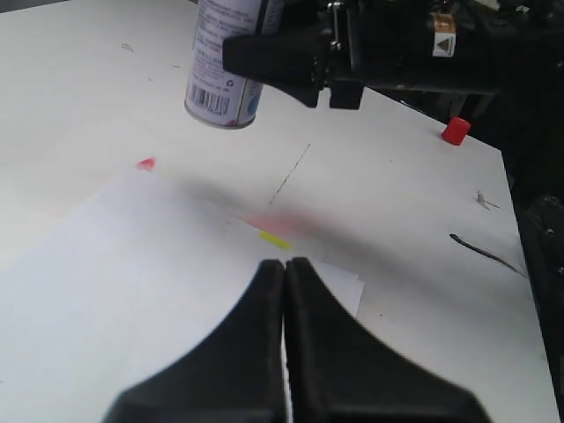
the paper at <115, 291> side-to-side offset (m): left: 0.111
the spray can at <221, 79> side-to-side offset (m): left: 0.039
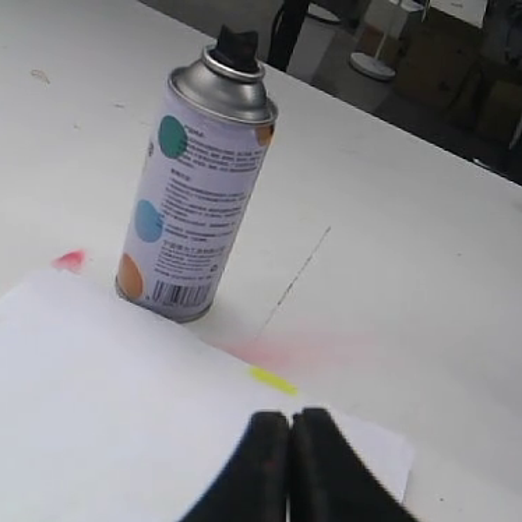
the barcode side-to-side offset (m): left: 0.065
the can side-to-side offset (m): left: 0.049
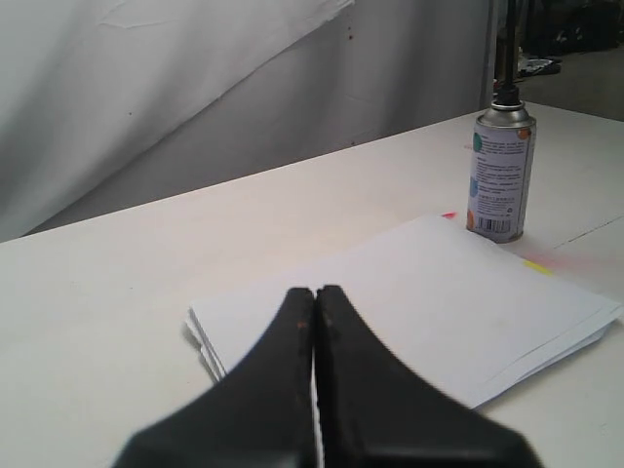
the can at <500, 174> side-to-side offset (m): right: 0.194
the paper at <410, 306> side-to-side offset (m): right: 0.089
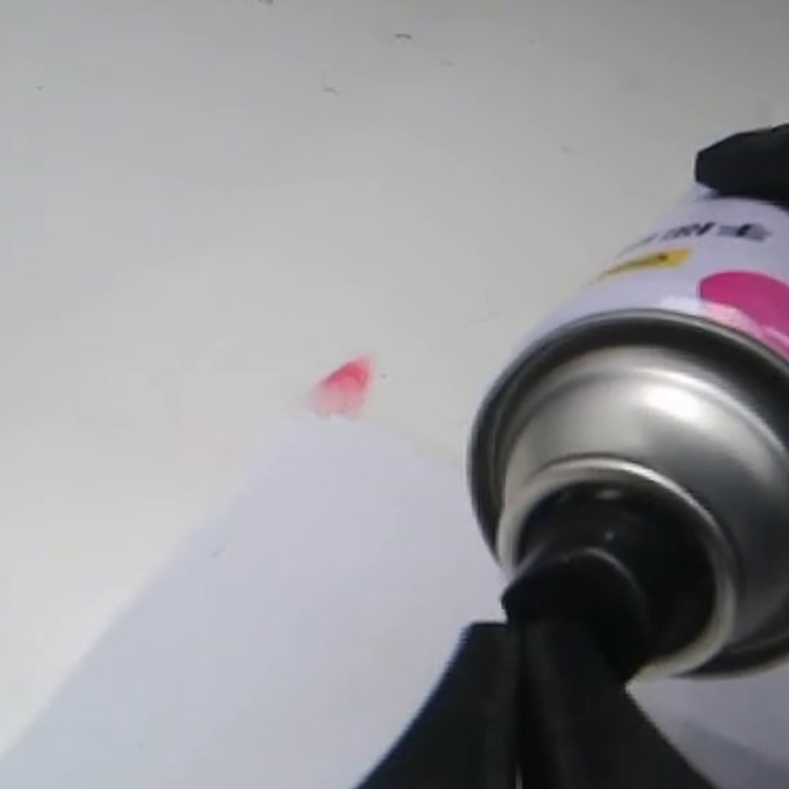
the small black nozzle side-to-side offset (m): right: 0.009
the pink stain side-to-side offset (m): left: 0.052
